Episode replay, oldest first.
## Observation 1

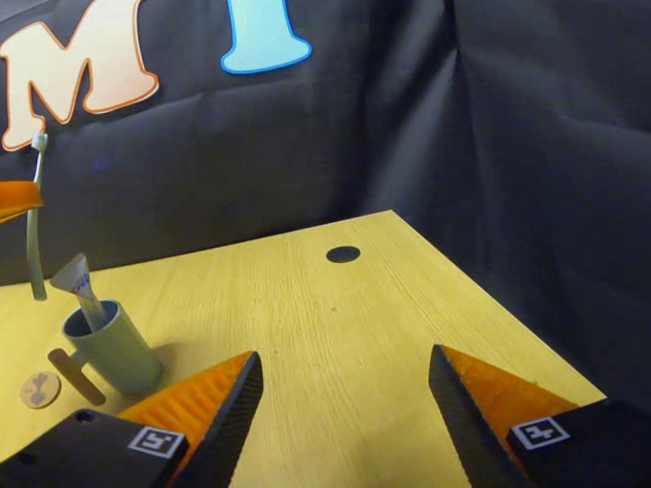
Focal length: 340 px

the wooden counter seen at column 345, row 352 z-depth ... 333 mm
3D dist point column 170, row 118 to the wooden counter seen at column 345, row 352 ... 543 mm
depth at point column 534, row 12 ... 367 mm
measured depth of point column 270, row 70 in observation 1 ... 544 mm
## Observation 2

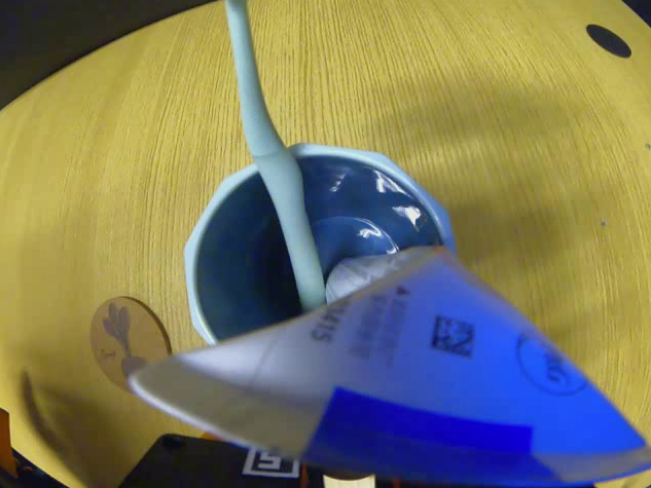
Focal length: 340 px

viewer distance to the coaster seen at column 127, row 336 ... 195 mm
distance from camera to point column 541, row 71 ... 185 mm
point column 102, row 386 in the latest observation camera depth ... 195 mm
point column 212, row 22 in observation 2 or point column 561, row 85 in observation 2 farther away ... Point column 212, row 22 in observation 2
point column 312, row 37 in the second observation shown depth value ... 221 mm
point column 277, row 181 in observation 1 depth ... 646 mm
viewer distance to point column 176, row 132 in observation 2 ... 221 mm
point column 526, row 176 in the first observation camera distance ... 585 mm
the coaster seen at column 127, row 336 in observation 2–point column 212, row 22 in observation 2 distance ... 331 mm
